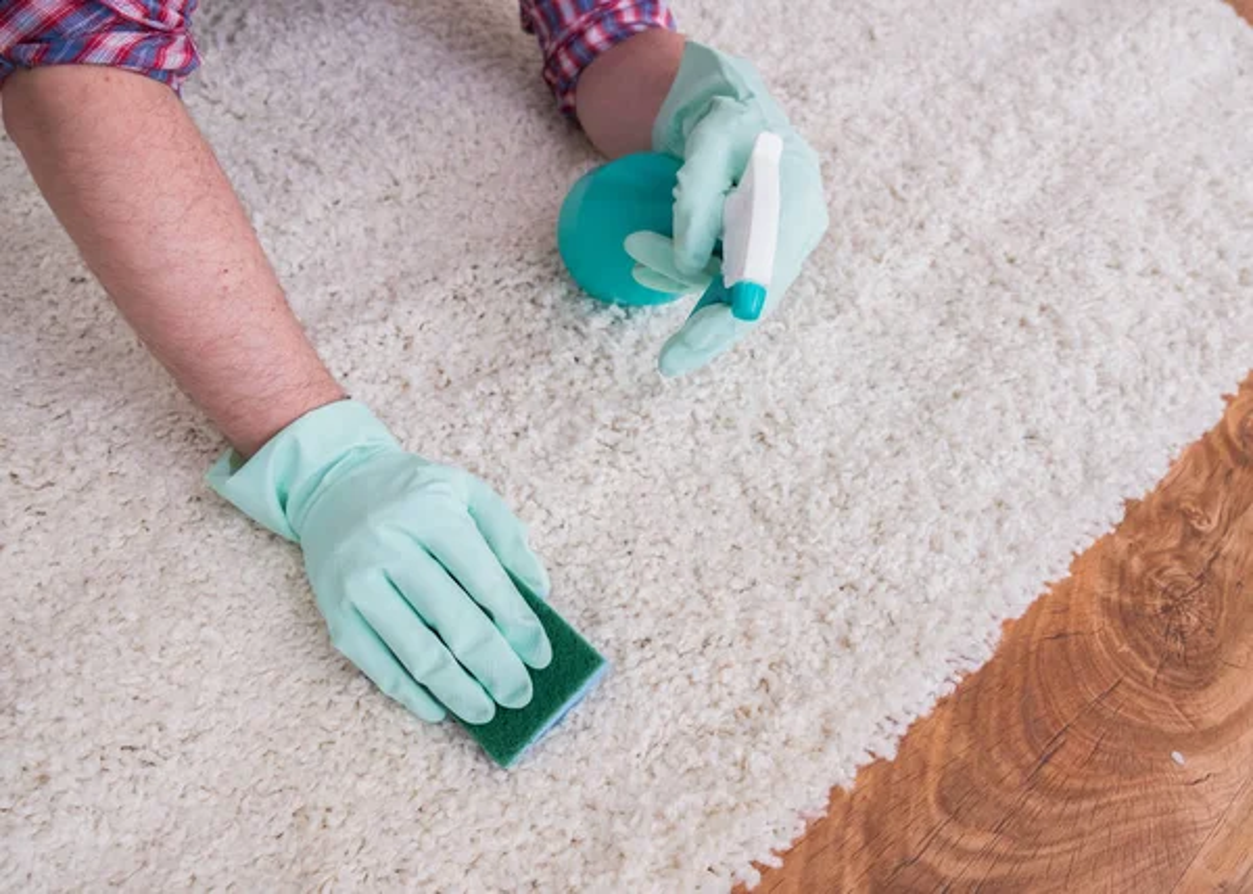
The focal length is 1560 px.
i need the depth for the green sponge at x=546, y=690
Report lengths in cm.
about 78.2 centimetres
